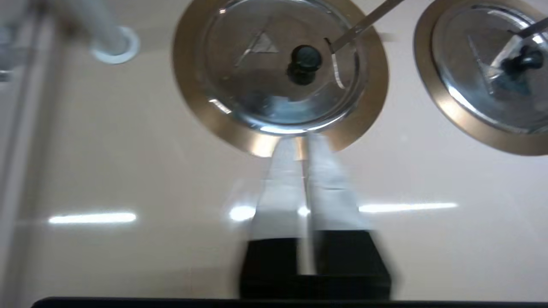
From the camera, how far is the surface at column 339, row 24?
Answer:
roughly 0.429 m
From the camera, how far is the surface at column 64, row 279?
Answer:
roughly 0.292 m
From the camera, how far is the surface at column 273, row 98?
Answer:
roughly 0.390 m
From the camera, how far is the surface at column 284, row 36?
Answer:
roughly 0.411 m
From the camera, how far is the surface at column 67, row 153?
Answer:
roughly 0.332 m
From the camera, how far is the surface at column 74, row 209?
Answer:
roughly 0.316 m
